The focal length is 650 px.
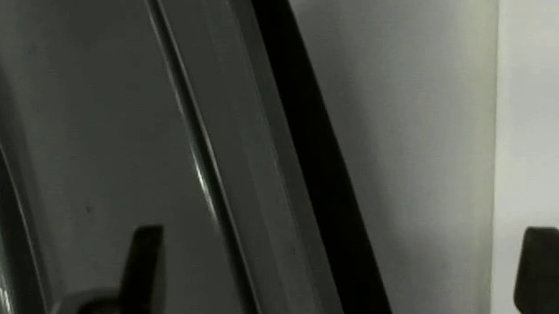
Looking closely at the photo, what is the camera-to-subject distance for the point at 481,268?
36.2 centimetres

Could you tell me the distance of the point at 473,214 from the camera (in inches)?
14.92

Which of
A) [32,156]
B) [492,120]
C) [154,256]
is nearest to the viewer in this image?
[154,256]

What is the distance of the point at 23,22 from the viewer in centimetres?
50.2

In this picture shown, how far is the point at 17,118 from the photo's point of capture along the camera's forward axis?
544mm

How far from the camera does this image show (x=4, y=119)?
56.9 cm

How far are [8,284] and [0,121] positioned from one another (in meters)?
0.148

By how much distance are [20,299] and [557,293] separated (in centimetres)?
51.0

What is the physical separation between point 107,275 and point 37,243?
0.137 metres

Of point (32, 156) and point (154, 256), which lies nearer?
point (154, 256)

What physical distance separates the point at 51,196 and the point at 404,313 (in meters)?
0.290

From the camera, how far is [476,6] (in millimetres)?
442

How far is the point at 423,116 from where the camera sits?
0.437 metres

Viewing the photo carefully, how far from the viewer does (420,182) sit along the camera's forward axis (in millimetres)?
419

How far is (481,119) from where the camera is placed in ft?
1.312

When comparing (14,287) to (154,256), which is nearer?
(154,256)

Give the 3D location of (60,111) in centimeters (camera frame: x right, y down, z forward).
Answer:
(-16.2, -3.3, 47.2)

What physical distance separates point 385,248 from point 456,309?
72 millimetres

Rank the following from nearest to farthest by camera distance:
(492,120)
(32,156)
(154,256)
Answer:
(154,256), (492,120), (32,156)

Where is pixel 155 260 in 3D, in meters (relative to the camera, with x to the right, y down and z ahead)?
(-0.026, 0.022, 0.133)

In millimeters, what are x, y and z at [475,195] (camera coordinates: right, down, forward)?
(110, 22, 383)

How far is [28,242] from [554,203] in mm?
427
